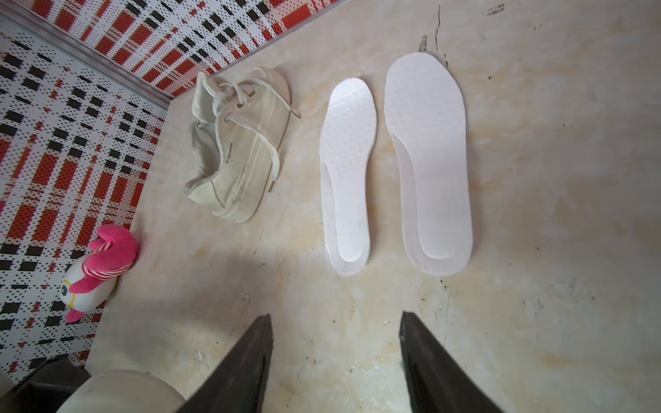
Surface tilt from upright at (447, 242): 85 degrees
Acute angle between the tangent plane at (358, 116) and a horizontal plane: 4 degrees
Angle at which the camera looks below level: 54 degrees
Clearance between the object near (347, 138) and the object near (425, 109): 0.7 in
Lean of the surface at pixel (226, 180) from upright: 10 degrees
